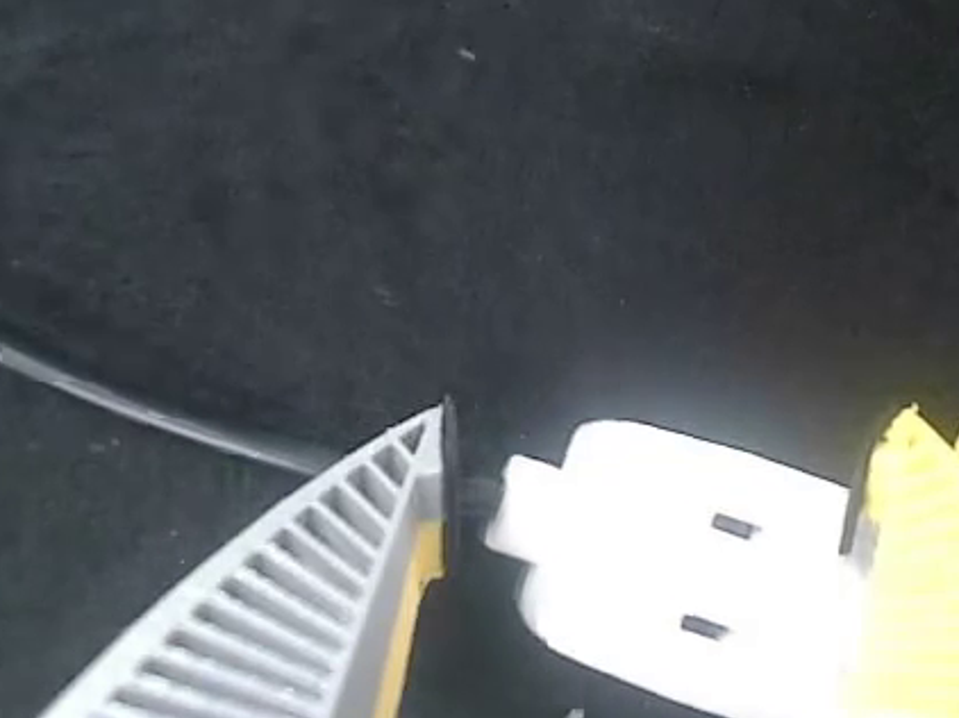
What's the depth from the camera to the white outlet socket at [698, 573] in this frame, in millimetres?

128mm.

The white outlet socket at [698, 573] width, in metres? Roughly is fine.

0.03m.

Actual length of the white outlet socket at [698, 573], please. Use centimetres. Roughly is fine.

4cm.

